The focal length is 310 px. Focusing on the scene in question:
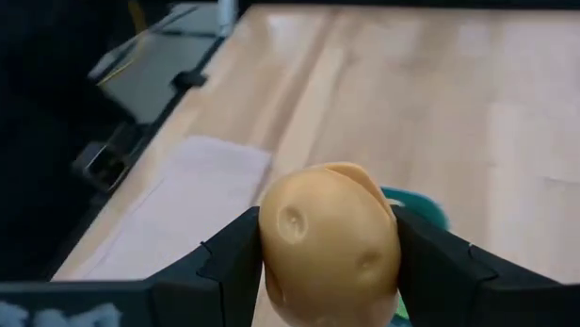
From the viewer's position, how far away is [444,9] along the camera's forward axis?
0.49 meters

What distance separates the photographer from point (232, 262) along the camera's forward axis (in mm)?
65

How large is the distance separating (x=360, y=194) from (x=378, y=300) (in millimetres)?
28

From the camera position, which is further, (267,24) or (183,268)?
(267,24)

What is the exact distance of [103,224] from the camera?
14.10 inches

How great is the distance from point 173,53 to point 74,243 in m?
2.12

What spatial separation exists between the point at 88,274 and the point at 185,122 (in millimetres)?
220

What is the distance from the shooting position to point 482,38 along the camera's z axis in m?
0.43

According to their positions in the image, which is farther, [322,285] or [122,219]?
[122,219]

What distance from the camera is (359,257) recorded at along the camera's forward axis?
7.6 cm

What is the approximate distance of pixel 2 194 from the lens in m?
0.55

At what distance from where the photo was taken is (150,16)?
247.1 cm

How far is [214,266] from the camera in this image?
6.3 cm

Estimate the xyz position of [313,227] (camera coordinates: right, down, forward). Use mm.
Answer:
(6, 17, 78)

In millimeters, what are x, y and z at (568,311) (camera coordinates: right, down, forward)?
(38, 20, 40)

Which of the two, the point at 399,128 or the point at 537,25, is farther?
the point at 537,25

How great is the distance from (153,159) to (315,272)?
14.89 inches
